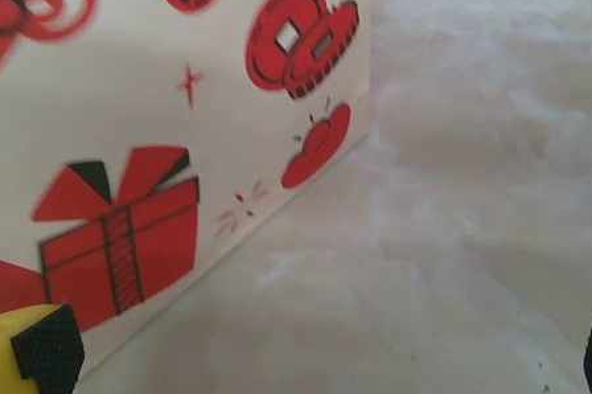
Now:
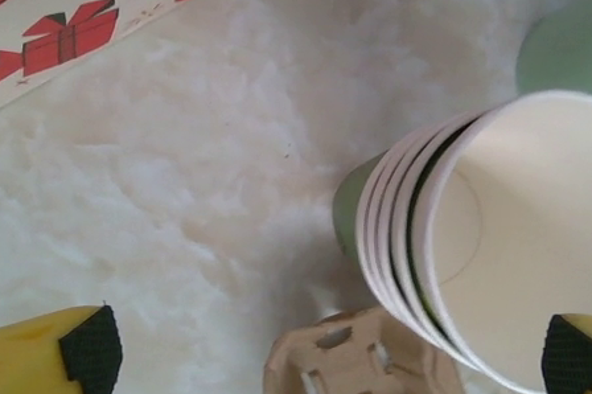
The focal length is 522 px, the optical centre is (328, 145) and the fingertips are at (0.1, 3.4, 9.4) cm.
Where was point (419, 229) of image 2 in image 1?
out of view
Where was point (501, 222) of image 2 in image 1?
out of view
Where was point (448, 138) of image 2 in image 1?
out of view
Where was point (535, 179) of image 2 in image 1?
out of view
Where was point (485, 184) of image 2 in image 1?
out of view
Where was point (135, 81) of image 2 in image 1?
[244, 324]
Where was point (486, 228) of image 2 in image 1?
out of view
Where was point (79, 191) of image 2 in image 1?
out of view
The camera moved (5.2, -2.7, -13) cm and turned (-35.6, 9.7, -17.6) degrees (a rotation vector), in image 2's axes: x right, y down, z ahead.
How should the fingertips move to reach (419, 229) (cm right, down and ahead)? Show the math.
In image 1: out of view, so can't triangulate
Estimated depth: about 14.9 cm
Right of the camera = (x - centre x) * depth / focal length = (419 - 328) * 14.9 / 522 = 2.6 cm
Down from the camera = (y - centre y) * depth / focal length = (229 - 145) * 14.9 / 522 = 2.4 cm
From the fingertips = (right, down, depth) - fingertips = (2.6, 2.4, 14.9) - (0.1, 3.4, 9.4) = (2.5, -1.0, 5.5) cm
Between the fingers? no
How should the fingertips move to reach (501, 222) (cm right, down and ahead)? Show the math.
In image 1: out of view, so can't triangulate
Estimated depth: about 23.2 cm
Right of the camera = (x - centre x) * depth / focal length = (501 - 328) * 23.2 / 522 = 7.7 cm
Down from the camera = (y - centre y) * depth / focal length = (222 - 145) * 23.2 / 522 = 3.4 cm
From the fingertips = (right, down, depth) - fingertips = (7.7, 3.4, 23.2) - (0.1, 3.4, 9.4) = (7.6, 0.0, 13.8) cm
Between the fingers? no
